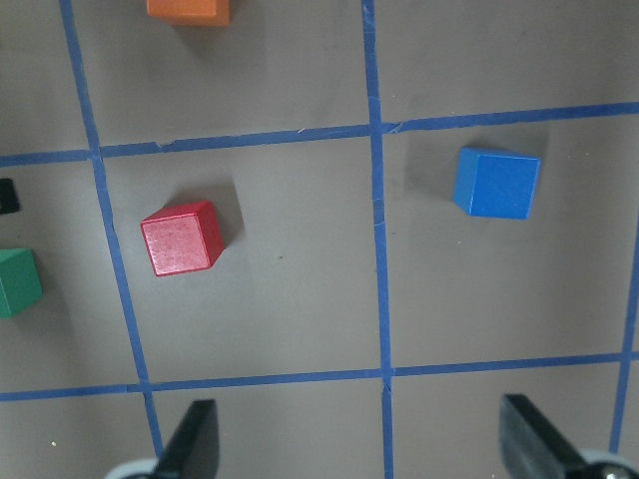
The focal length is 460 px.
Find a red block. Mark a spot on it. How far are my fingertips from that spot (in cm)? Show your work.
Where the fingertips would meet: at (355, 406), depth ≈ 16.0 cm
Red block: at (183, 239), depth ≈ 37.1 cm
Ahead = object depth - fingertip depth = 37.1 - 16.0 = 21.1 cm
Right of the fingertips ≈ -12.2 cm
Down from the fingertips ≈ -5.8 cm
Distance = √(ahead² + right² + down²) = √(21.1² + (-12.2)² + (-5.8)²) = 25.1 cm
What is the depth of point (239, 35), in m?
0.376
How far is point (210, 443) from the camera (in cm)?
13.7
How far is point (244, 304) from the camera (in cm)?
44.5
